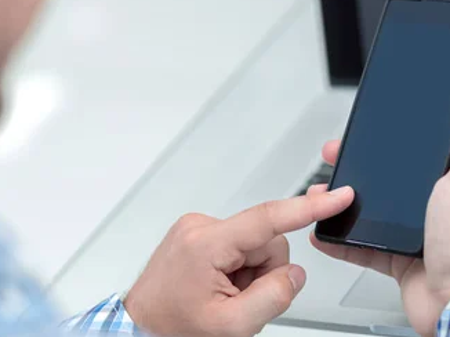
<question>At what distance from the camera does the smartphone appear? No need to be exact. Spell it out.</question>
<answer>one hundred fifteen centimetres</answer>
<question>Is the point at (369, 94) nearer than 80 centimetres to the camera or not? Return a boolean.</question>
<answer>false</answer>
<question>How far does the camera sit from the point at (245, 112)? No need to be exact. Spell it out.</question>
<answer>one hundred forty-six centimetres</answer>
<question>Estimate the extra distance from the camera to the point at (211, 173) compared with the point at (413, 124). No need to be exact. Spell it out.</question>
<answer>twenty-five centimetres</answer>
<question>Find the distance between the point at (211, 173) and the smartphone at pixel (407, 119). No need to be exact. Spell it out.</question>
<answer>twenty-eight centimetres</answer>
